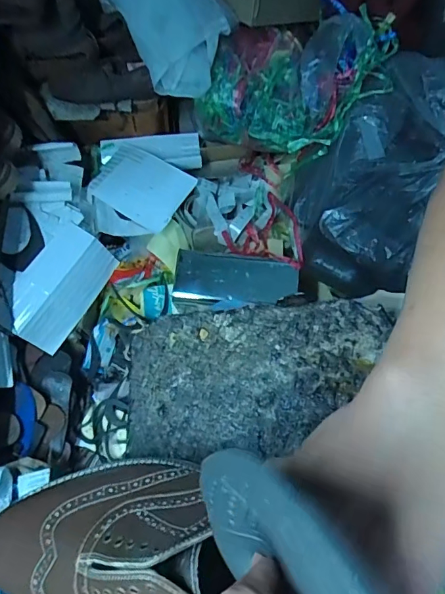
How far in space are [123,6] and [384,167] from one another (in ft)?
1.653

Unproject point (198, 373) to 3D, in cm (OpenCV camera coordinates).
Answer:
(-2.1, 7.0, 40.2)

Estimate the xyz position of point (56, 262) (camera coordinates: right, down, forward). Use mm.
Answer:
(-295, -61, 779)

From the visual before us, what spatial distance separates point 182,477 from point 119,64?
2.512 feet

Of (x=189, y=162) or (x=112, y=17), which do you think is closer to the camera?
(x=112, y=17)

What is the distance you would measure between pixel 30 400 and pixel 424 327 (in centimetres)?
70.9

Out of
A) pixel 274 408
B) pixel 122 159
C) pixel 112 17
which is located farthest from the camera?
pixel 122 159

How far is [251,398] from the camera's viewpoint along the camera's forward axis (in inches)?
15.08

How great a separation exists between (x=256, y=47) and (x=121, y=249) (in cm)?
46.6

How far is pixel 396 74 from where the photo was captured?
72.0 cm

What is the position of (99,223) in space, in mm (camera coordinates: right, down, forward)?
(-245, -148, 872)

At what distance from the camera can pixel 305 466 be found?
0.226 meters

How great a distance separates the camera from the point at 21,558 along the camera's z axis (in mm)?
320

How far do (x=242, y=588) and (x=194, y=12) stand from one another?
0.782 meters

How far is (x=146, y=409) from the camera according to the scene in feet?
1.329

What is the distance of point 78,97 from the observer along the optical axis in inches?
31.42

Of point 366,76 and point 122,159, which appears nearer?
point 366,76

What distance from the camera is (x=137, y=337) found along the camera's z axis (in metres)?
0.426

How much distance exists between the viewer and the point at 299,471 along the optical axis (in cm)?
22.8

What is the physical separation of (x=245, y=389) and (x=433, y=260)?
212 mm

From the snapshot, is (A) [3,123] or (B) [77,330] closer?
(A) [3,123]

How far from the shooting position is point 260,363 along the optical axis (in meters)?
0.390

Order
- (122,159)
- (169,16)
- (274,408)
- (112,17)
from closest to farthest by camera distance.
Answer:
1. (274,408)
2. (169,16)
3. (112,17)
4. (122,159)
